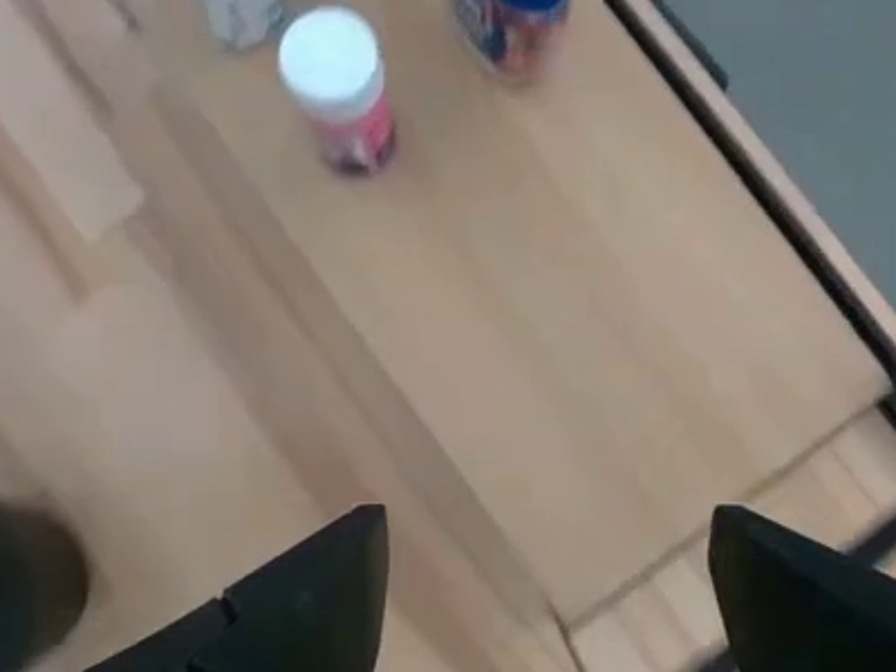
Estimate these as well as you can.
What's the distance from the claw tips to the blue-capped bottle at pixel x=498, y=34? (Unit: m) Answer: 0.280
